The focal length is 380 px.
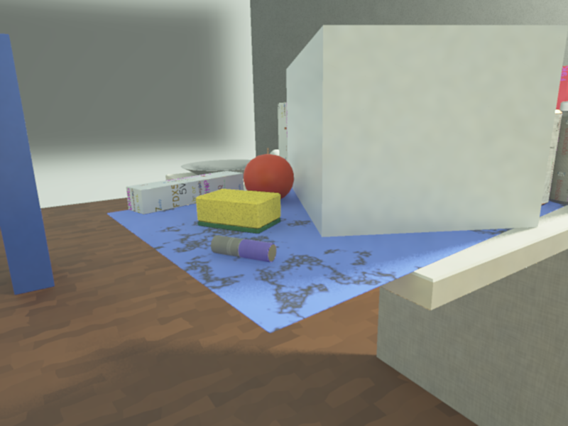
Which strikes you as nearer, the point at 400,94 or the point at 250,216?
the point at 400,94

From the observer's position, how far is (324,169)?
0.416 metres

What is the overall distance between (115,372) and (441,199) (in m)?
1.484

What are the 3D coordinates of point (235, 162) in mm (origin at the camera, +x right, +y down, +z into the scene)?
(-126, -129, 991)

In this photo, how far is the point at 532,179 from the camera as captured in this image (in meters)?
0.441

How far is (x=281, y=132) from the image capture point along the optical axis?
938 mm

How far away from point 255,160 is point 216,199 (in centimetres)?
14.5

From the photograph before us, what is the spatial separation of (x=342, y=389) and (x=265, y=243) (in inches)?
47.21

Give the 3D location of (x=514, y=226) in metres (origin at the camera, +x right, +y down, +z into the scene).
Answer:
(0.272, 0.016, 0.453)

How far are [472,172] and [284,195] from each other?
27.2 centimetres

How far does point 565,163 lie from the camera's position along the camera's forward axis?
1.790 feet

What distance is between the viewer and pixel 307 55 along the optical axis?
482 millimetres

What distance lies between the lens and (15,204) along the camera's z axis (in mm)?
2076

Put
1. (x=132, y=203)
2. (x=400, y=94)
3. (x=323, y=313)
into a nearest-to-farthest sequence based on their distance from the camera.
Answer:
(x=400, y=94) → (x=132, y=203) → (x=323, y=313)

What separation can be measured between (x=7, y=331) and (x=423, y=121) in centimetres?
210.0

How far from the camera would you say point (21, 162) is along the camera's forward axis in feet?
6.735

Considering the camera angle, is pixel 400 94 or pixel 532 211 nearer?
pixel 400 94

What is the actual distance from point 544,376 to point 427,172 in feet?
3.024

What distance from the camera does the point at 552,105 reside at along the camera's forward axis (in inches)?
16.59

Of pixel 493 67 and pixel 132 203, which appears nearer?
pixel 493 67

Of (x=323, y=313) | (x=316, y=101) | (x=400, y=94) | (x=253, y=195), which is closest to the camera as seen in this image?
(x=400, y=94)

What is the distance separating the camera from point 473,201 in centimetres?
44.1

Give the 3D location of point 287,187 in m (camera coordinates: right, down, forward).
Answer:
(0.005, -0.040, 0.591)
